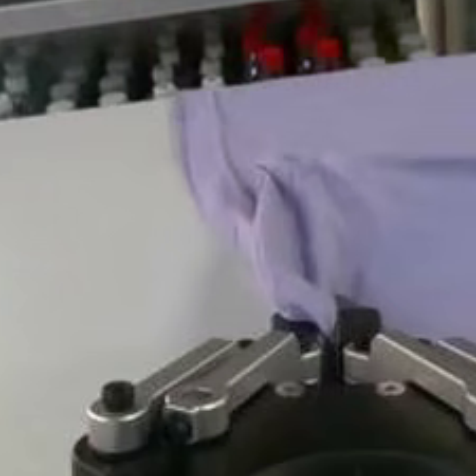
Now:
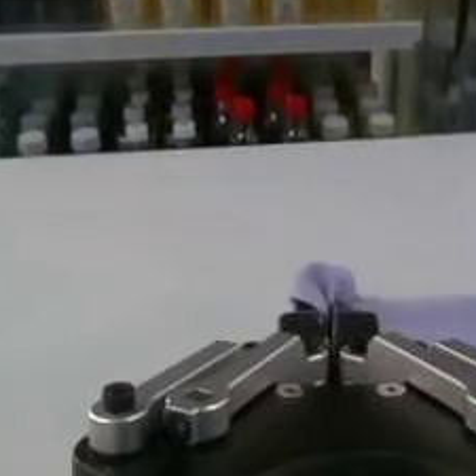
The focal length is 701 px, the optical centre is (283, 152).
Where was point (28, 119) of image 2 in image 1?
[58, 88]
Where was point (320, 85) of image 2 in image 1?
[357, 27]
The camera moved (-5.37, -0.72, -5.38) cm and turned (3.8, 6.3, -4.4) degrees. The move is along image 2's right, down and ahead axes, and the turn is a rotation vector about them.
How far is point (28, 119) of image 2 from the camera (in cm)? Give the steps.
In image 1: (58, 88)
Lens distortion: small
Corrected for the turn = (58, 88) rotated by (-3.8, -6.3, 4.4) degrees = (-25, 112)
Shift in x = -25 − 28 = -53 px
Pixels from centre = -25 − 283 = -308 px
Depth = (focal length × move right − pixels from centre × move ahead) ÷ shift = (701 × (-5.37) − (-308) × (-5.38)) ÷ (-53) = (-3764.37 − 1657.04) ÷ (-53) = -5421.41 ÷ (-53) = 102.3 cm
